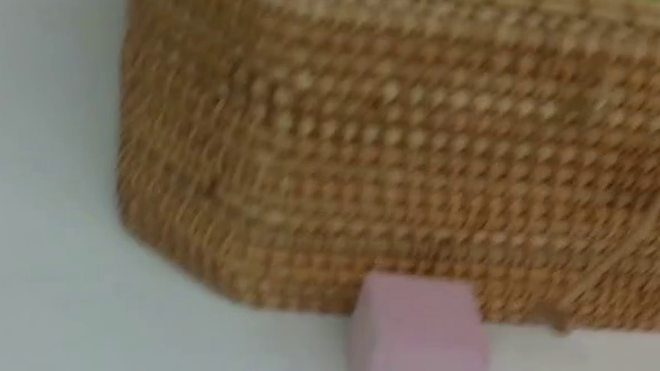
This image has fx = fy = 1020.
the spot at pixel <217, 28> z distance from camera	302mm.
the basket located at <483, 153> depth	324mm.
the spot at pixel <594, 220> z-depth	349mm.
